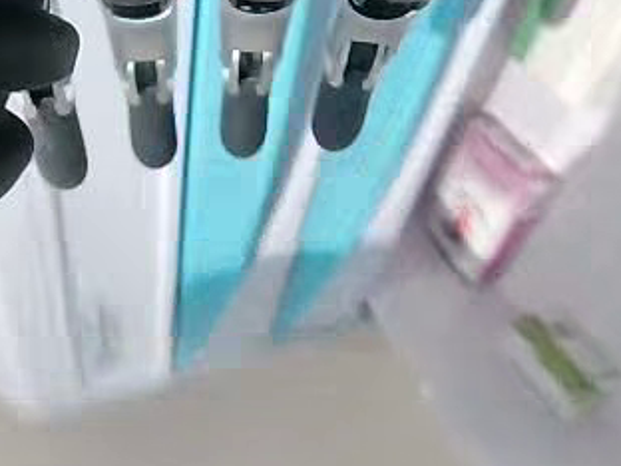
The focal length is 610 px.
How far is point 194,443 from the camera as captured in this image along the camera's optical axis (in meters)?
0.677

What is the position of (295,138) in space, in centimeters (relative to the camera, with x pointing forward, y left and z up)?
(37.1, 1.0, 5.6)

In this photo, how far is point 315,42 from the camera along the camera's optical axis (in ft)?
1.045

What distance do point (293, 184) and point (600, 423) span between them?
0.280 meters

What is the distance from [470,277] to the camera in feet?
1.791

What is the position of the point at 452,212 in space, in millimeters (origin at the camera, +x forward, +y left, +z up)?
(550, -116, 17)

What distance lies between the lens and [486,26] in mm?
349

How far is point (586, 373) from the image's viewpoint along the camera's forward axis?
0.486m

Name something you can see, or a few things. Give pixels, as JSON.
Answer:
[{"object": "pink box", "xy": [492, 190]}]

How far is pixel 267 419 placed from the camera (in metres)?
0.718

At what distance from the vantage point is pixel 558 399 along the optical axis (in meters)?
0.486

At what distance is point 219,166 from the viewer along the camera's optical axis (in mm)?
370
